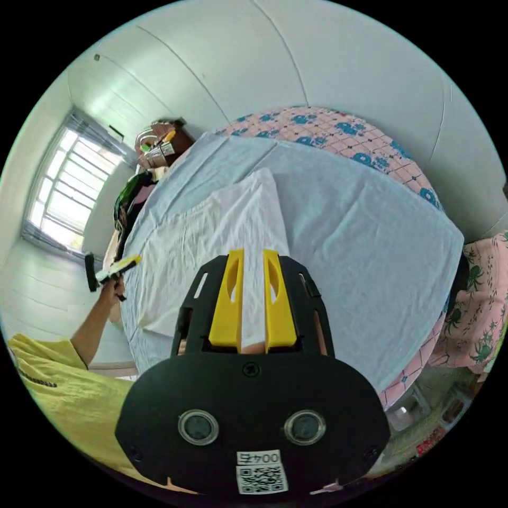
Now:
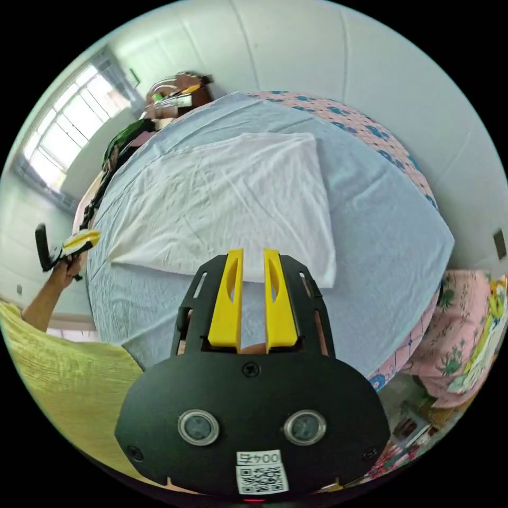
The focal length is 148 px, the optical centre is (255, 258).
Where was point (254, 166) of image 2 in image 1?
[224, 235]
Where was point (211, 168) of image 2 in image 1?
[194, 240]
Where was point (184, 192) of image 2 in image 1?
[179, 268]
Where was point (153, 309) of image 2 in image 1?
hidden
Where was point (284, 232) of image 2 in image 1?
[254, 304]
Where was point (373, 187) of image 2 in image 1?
[348, 216]
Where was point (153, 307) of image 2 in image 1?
hidden
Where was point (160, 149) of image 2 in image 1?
[155, 216]
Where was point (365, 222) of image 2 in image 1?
[338, 270]
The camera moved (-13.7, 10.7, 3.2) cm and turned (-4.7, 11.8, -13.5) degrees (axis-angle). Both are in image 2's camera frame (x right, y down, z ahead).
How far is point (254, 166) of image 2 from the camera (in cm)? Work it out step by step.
In image 1: (224, 235)
Lens distortion: too large to triangulate
Depth ≈ 32.8 cm
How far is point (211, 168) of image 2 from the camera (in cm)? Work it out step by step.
In image 1: (194, 240)
Lens distortion: too large to triangulate
Depth ≈ 36.0 cm
